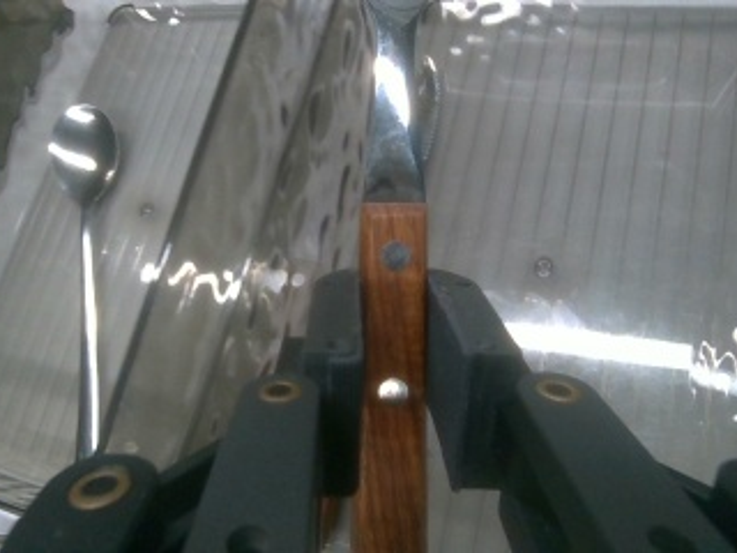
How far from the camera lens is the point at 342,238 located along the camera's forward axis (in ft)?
0.616

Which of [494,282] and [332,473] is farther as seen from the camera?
[494,282]

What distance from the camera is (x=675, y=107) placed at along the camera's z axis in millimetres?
201

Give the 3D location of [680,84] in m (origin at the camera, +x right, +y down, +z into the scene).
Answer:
(0.124, -0.077, 0.203)

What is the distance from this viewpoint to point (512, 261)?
194 millimetres

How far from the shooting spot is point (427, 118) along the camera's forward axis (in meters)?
0.220

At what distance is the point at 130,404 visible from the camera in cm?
12.7

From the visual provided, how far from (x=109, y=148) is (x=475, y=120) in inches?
6.82

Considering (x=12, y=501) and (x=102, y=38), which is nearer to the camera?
(x=12, y=501)

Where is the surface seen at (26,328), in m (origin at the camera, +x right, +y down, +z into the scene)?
(-0.163, 0.025, 0.229)

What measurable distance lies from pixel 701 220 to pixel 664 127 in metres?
0.040

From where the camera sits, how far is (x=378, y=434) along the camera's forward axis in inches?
3.48

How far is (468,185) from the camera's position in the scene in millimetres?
208

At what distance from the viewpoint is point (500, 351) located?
0.073 meters

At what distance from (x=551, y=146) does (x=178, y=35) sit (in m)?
0.206

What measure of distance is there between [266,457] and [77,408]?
0.196m

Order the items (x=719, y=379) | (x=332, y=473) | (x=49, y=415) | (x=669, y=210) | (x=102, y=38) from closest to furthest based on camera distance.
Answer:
1. (x=332, y=473)
2. (x=719, y=379)
3. (x=669, y=210)
4. (x=49, y=415)
5. (x=102, y=38)
